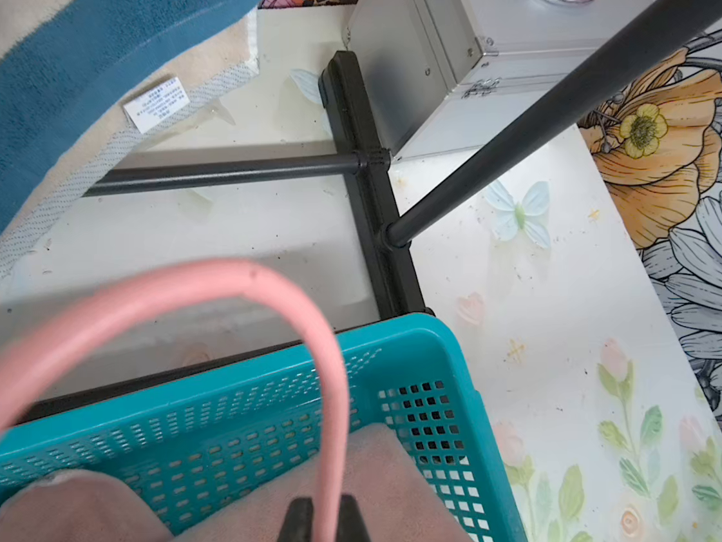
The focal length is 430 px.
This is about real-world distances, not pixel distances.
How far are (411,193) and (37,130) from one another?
1.200 ft

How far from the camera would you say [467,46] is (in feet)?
1.164

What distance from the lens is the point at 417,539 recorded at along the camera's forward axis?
25.3 cm

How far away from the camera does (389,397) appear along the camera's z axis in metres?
0.379

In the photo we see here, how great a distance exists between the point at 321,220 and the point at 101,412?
0.258 meters

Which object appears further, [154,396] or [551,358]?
[551,358]

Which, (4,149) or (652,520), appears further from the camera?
(652,520)

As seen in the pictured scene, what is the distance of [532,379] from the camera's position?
479 millimetres

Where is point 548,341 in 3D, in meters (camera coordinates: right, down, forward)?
(0.206, 0.074, 0.501)

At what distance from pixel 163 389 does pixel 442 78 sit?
1.045 ft

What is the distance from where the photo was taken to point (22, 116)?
0.162 m

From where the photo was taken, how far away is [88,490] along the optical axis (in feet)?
0.908

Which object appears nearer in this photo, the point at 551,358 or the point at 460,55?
the point at 460,55

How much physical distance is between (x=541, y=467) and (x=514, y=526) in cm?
16.7

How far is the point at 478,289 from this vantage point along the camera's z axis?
1.587ft

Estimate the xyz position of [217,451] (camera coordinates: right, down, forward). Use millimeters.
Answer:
(-115, 134, 334)

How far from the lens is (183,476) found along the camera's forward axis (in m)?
0.320
